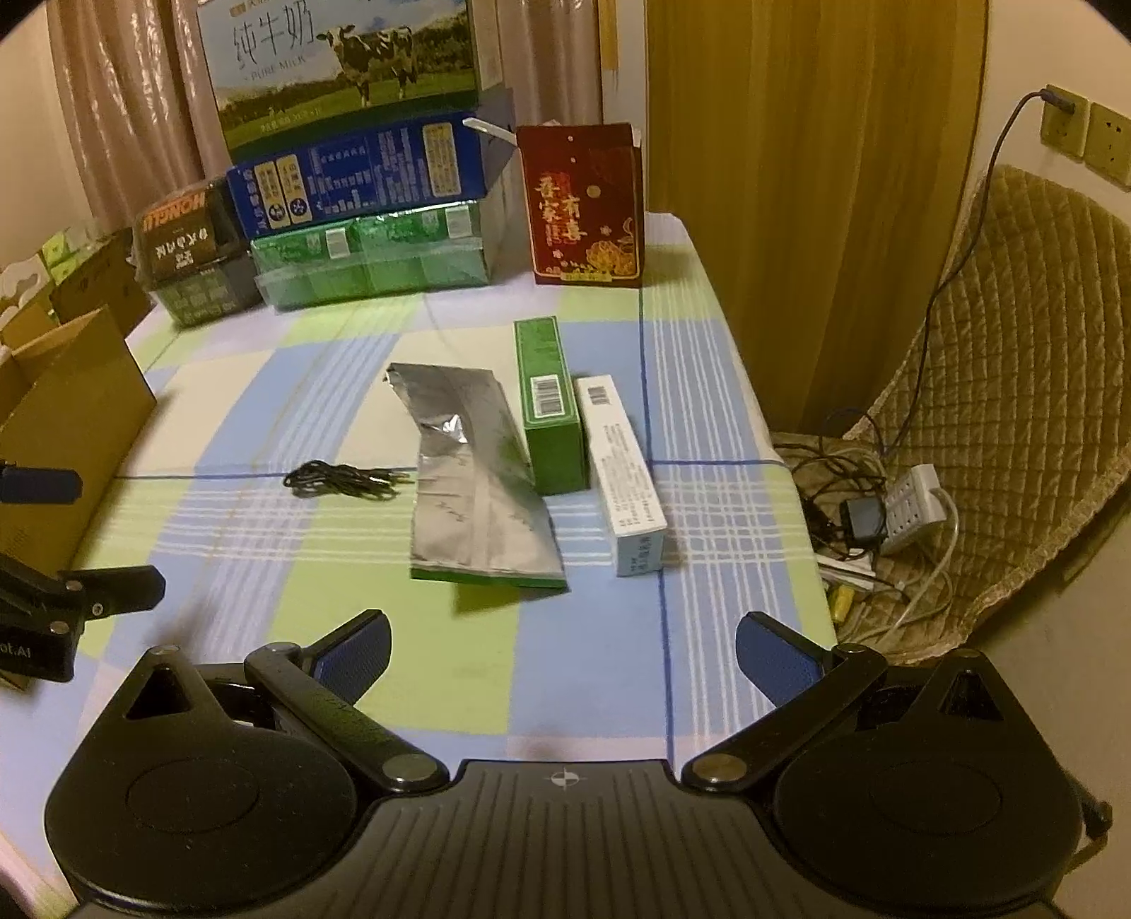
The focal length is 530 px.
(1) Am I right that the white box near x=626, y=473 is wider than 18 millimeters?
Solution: yes
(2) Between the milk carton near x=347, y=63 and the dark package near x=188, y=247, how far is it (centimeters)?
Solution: 29.3 centimeters
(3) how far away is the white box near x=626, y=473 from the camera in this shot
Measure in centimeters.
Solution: 28.0 centimeters
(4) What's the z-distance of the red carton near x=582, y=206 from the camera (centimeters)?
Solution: 41.8 centimeters
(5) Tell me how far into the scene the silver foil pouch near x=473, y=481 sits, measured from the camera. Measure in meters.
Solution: 0.277 meters
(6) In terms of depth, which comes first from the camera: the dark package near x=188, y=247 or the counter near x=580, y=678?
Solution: the counter
